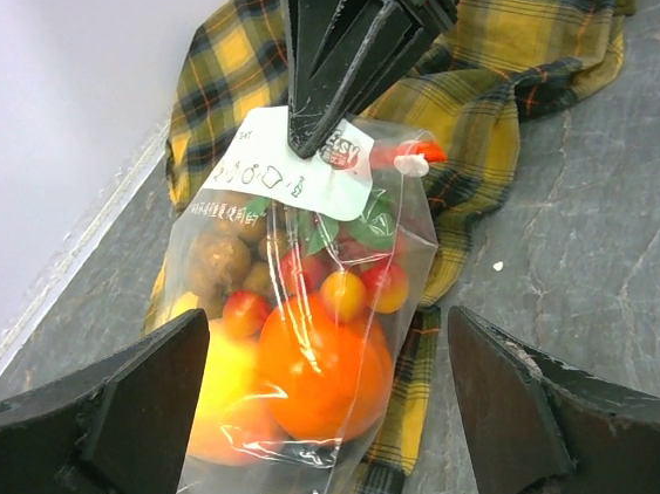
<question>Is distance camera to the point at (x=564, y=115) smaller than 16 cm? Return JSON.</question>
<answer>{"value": false}</answer>
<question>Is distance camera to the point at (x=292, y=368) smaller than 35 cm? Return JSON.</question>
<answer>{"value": true}</answer>
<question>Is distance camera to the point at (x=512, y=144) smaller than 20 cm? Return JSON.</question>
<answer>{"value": false}</answer>
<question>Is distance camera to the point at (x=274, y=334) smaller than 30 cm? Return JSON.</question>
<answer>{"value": true}</answer>
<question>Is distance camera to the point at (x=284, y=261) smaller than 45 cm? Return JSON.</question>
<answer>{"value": true}</answer>
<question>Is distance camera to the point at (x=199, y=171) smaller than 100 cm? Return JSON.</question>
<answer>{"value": true}</answer>
